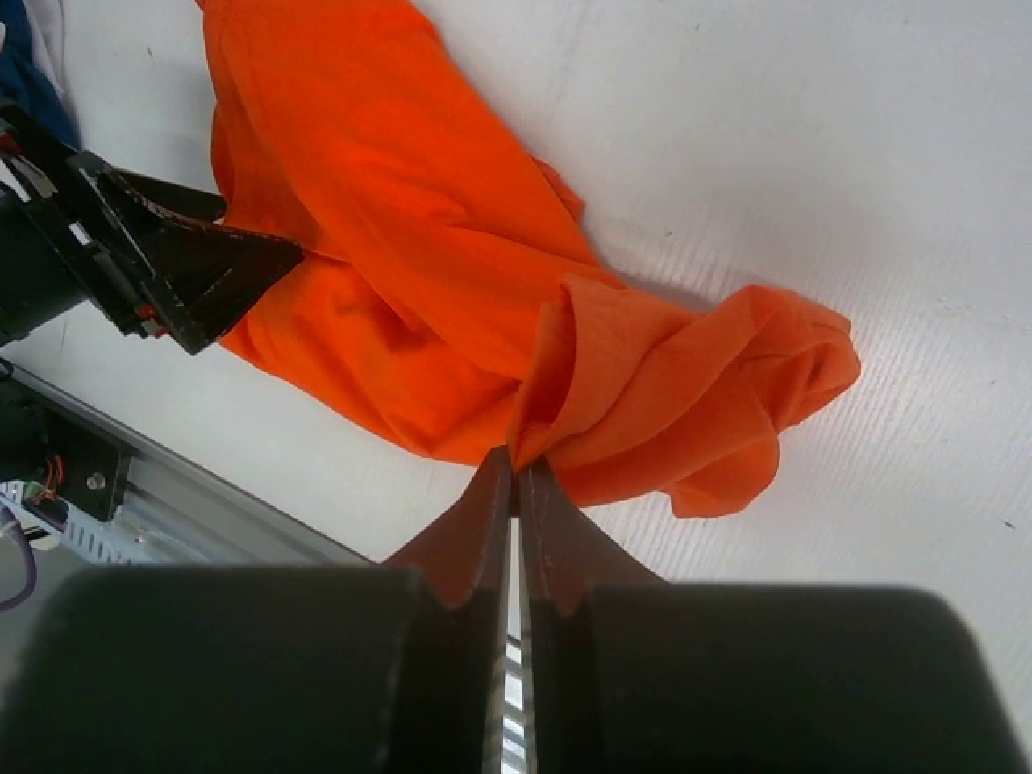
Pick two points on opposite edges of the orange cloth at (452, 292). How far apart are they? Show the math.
True size ≈ 18.9 cm
Opposite edges: (359, 423), (545, 165)
Apparent size = sqrt((545 - 359)^2 + (423 - 165)^2) = 318 px
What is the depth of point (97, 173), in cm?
25.2
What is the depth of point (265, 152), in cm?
38.9
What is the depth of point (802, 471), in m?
0.324
